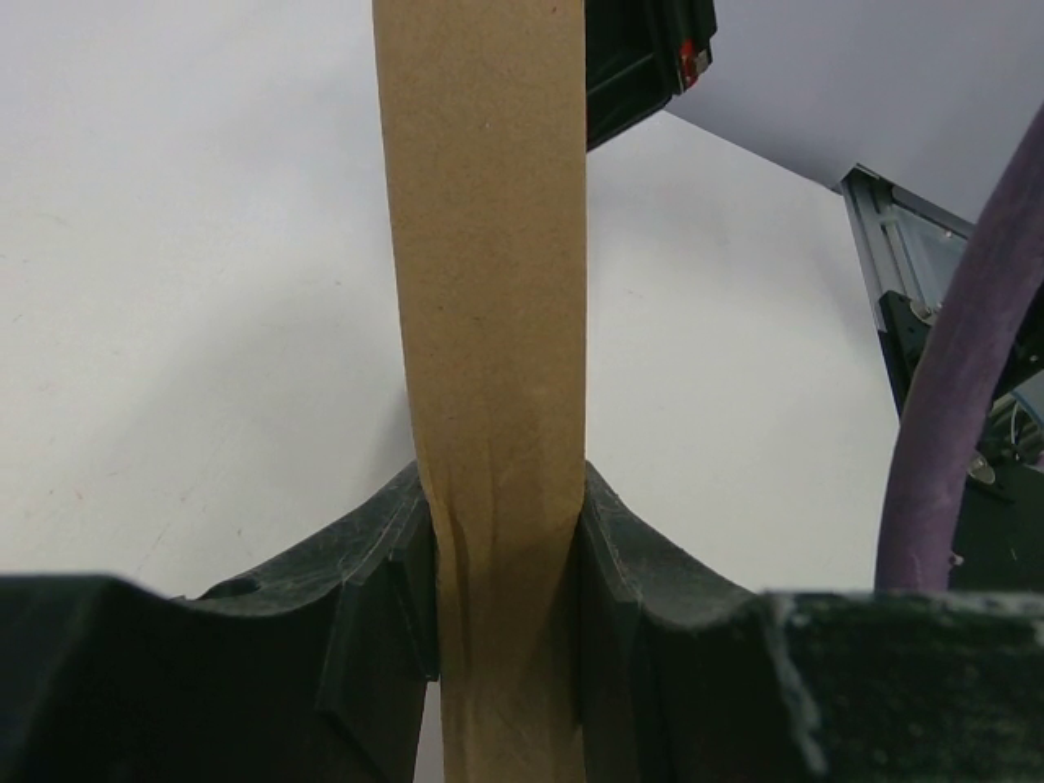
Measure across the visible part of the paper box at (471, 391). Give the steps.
Physical size ≈ 2.8 cm
Endpoints: (408, 391), (584, 391)
Size in the image = 584 − 408 = 176 px
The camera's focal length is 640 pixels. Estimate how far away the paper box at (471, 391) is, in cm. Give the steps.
Depth = focal length × physical size ÷ size in the image = 640 × 2.8 ÷ 176 = 10.2 cm
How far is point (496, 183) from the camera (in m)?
0.094
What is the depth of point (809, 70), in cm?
61.2
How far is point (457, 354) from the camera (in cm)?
10.1
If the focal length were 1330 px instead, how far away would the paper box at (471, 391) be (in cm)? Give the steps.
Depth = focal length × physical size ÷ size in the image = 1330 × 2.8 ÷ 176 = 21.2 cm
